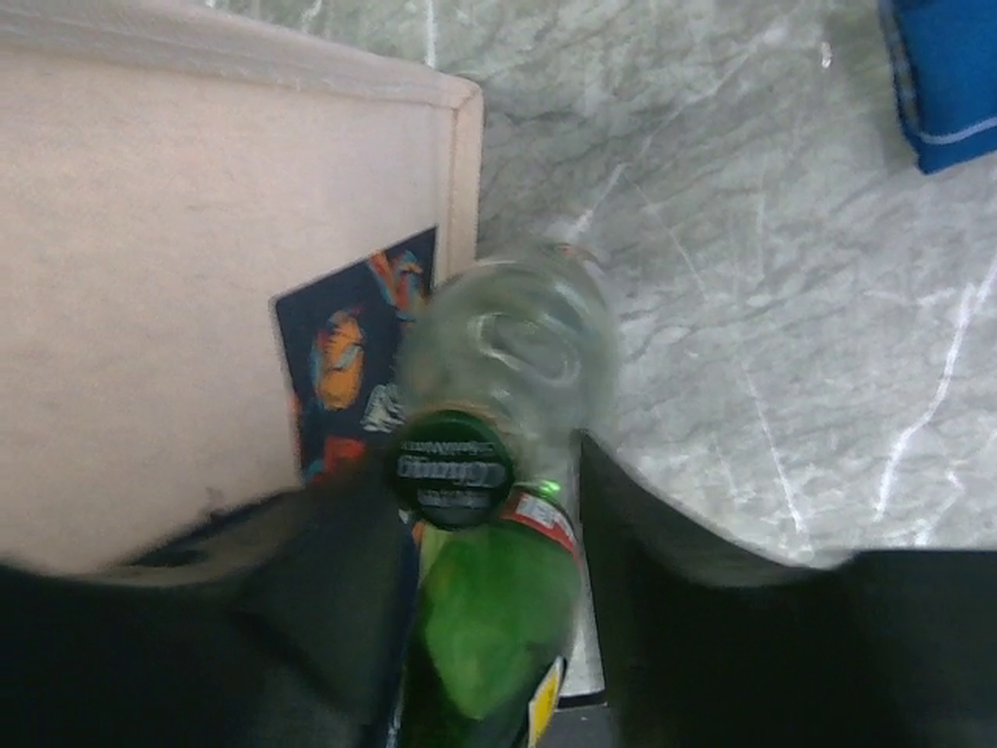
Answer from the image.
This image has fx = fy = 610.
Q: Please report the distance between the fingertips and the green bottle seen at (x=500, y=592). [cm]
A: Close to 11.0 cm.
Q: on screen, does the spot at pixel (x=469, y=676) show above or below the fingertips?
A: The spot at pixel (x=469, y=676) appears below the fingertips in the photo.
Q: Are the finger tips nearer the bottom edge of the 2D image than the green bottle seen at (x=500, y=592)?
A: No.
